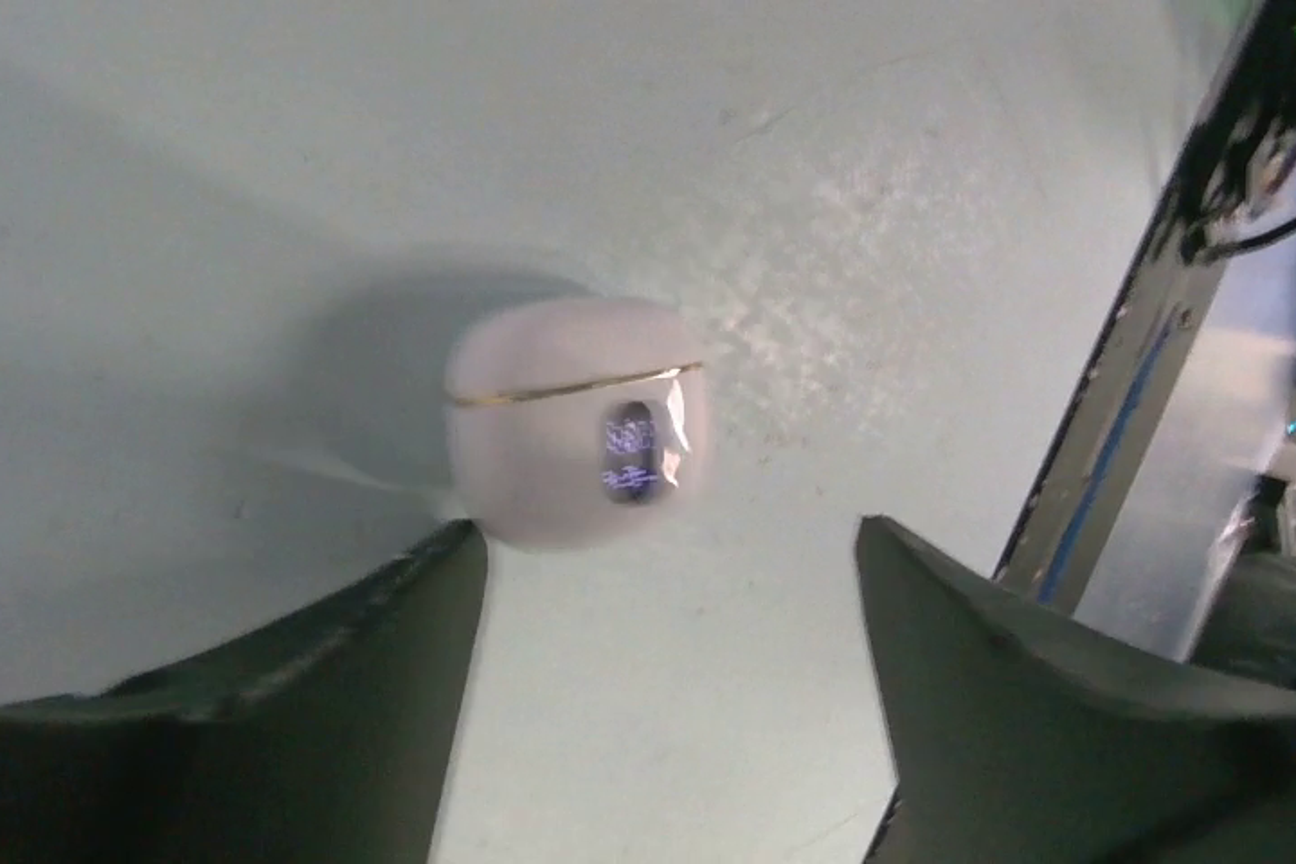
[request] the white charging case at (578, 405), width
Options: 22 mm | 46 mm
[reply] 46 mm
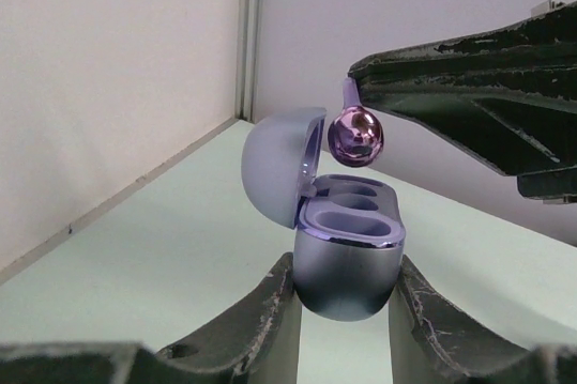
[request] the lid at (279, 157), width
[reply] 19 mm.
